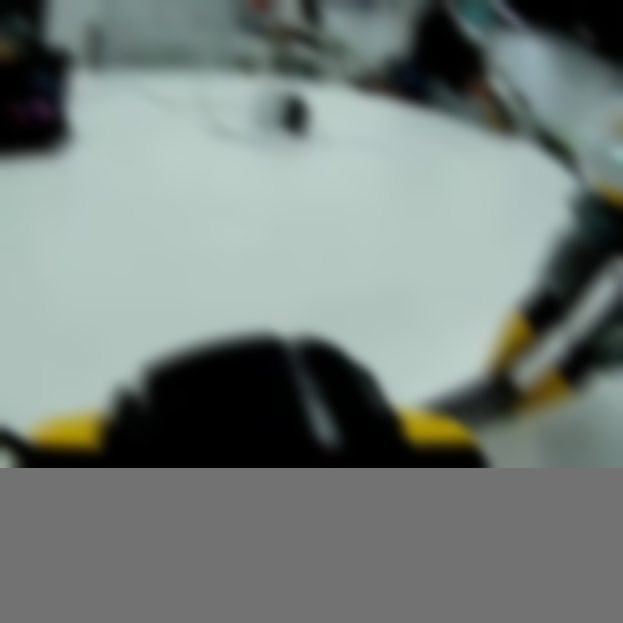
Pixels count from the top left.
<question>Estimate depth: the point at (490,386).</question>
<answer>17.7 centimeters</answer>
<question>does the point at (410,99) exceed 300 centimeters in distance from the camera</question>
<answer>No</answer>
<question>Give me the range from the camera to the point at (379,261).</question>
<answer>29.4 centimeters</answer>
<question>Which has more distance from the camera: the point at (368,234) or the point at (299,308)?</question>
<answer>The point at (368,234)</answer>
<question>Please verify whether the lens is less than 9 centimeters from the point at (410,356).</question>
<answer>No</answer>
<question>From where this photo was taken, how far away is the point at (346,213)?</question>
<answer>35.3 centimeters</answer>
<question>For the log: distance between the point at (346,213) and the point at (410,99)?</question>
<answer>133.2 centimeters</answer>
